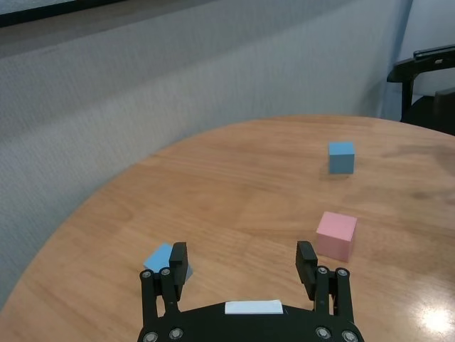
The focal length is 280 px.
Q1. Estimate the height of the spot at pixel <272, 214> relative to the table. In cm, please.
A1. 0.0 cm

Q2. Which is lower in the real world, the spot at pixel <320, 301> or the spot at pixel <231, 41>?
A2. the spot at pixel <320, 301>

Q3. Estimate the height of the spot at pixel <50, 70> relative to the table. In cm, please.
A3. 18.2 cm

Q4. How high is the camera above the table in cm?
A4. 23.3 cm

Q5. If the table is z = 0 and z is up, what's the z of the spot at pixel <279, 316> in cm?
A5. 13.0 cm

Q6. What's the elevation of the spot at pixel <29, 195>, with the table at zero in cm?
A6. 4.0 cm

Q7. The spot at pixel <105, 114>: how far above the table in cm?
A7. 9.8 cm

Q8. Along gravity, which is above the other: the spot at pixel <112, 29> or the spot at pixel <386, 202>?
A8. the spot at pixel <112, 29>

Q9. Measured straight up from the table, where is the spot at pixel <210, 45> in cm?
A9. 13.8 cm

